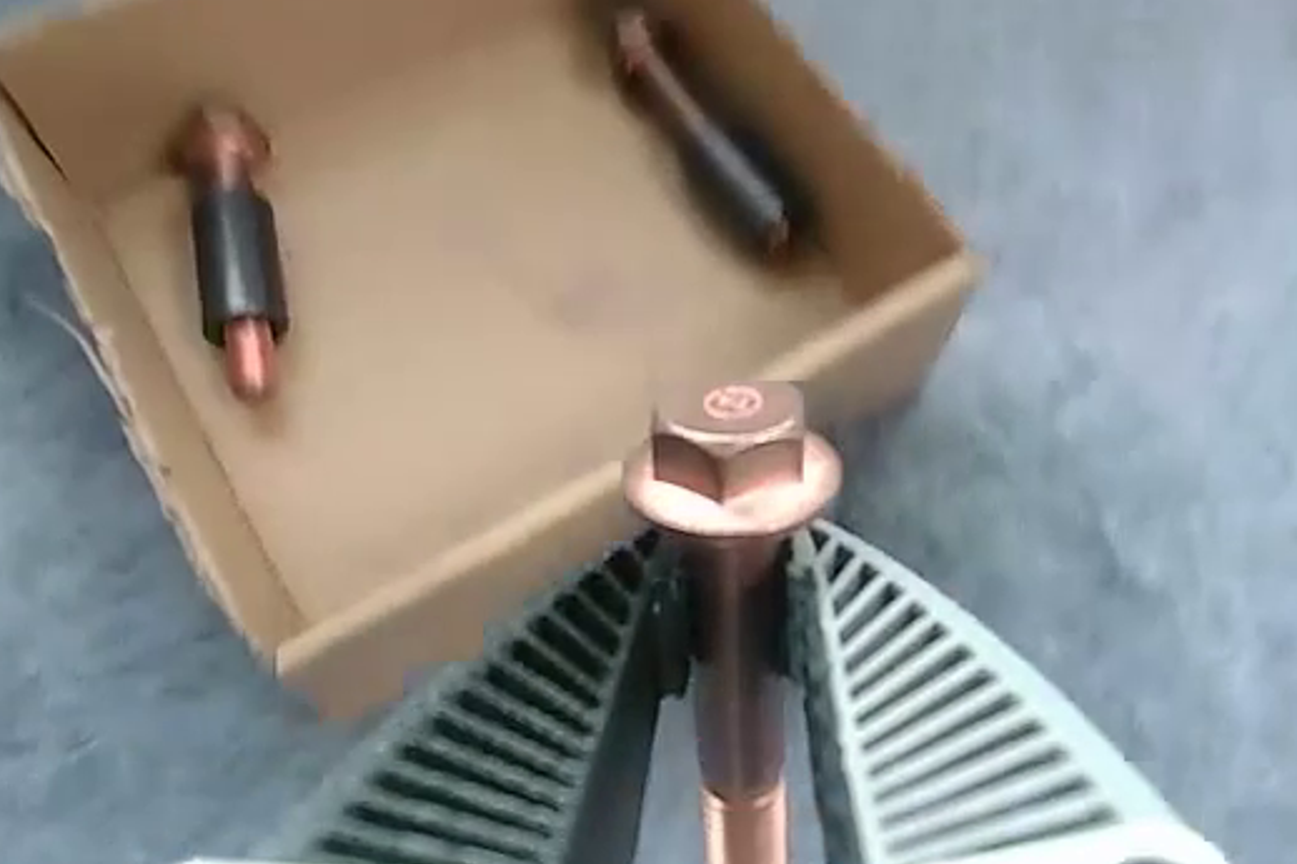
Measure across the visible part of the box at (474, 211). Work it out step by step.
Physical size ≈ 15.9 cm
Opposite edges: (118, 405), (789, 40)
Size in pixels = √((789 − 118)² + (405 − 40)²) = 764 px
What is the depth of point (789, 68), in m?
0.264
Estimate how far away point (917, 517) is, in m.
0.262
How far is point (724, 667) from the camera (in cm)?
11.4
